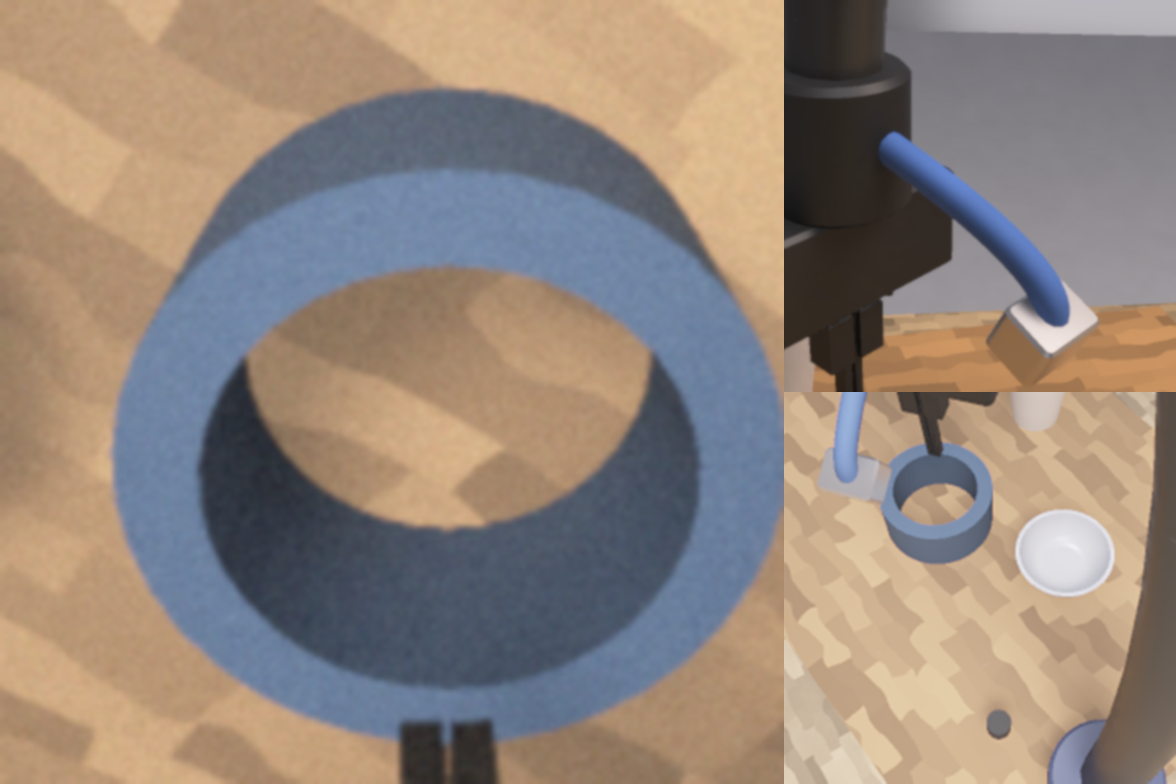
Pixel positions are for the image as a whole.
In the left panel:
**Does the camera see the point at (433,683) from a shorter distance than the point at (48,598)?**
Yep.

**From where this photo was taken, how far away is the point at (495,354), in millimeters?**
211

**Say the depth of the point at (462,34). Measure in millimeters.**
183

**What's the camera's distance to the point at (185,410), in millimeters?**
164

